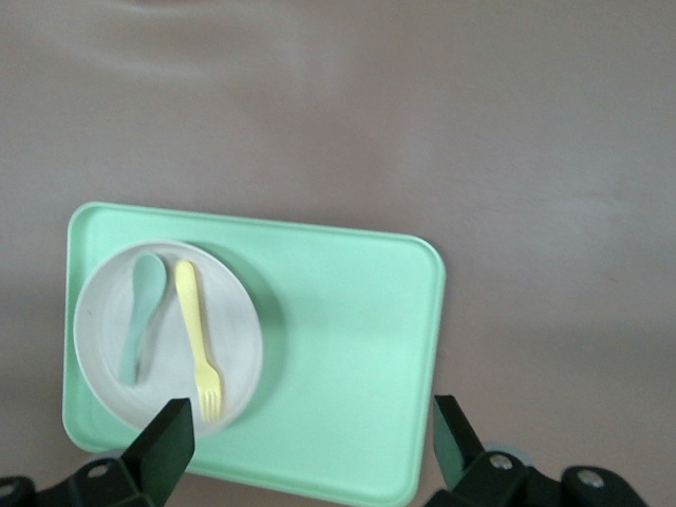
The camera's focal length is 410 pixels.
If the plate at (x=233, y=338) were shoved to the right across the picture, would it head toward the middle or the edge?
the middle
To hide the plate at (x=233, y=338), which half of the photo should you cover, the left or right?
left
